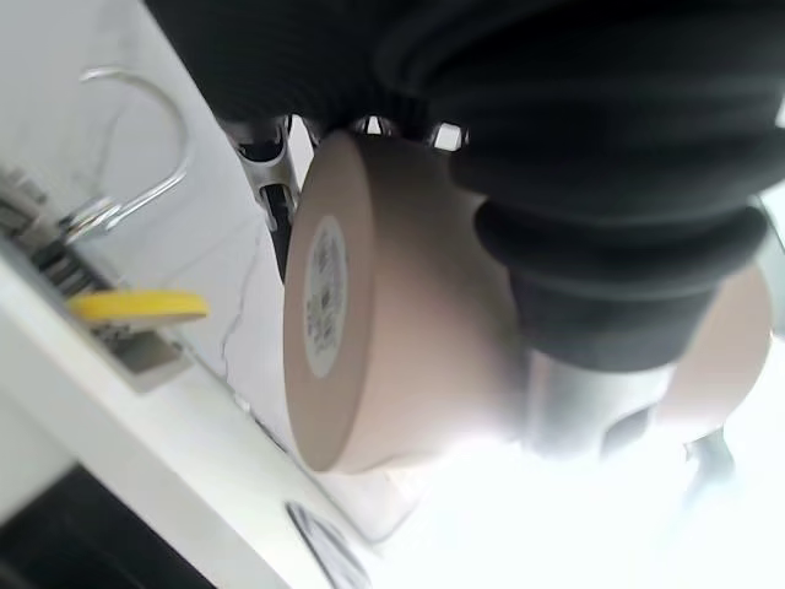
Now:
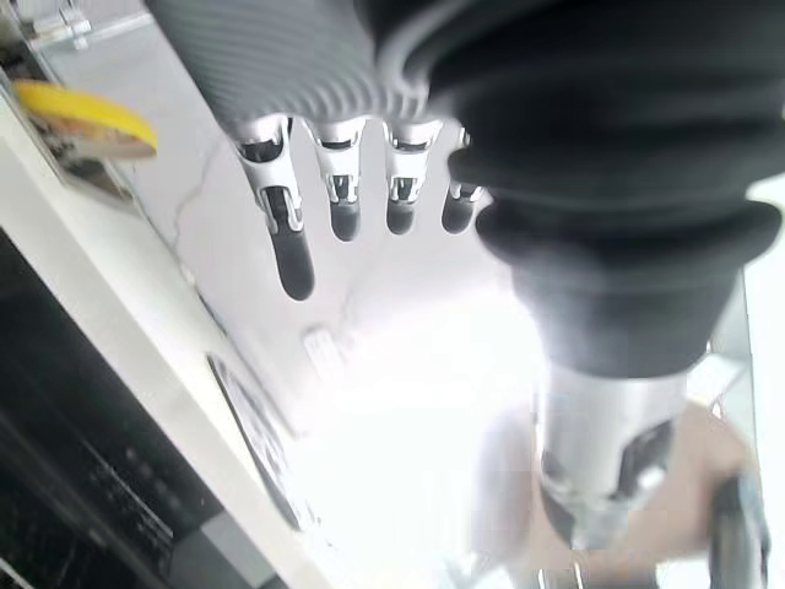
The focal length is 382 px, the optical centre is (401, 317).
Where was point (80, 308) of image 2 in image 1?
[182, 541]
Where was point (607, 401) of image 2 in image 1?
on the gripper
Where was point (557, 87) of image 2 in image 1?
on the gripper
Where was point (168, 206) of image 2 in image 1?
[215, 345]
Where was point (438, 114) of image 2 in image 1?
on the gripper
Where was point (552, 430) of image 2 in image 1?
on the gripper
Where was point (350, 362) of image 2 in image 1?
hidden
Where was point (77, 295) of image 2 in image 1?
[178, 527]
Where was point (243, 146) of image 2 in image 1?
on the gripper
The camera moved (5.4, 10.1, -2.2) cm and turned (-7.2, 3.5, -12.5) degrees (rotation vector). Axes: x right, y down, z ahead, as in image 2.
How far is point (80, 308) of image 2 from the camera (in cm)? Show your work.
Same point in image 1: (182, 541)
Lens distortion: small
With the camera's turn undone = (182, 541) rotated by (7.2, -3.5, 12.5) degrees = (125, 436)
Disparity in y = 436 − 308 = 128 px
Pixels from centre = 436 − 317 = 119 px
Depth = (focal length × move down − pixels from centre × move ahead) / disparity = (382 × 10.1 − 119 × (-2.2)) / 128 = (3858.2 − (-261.8)) / 128 = 4120 / 128 = 32.2 cm
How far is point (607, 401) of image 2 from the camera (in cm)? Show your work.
Same point in image 1: it moves with the camera, so can't triangulate
Depth by eye ≈ 7.8 cm
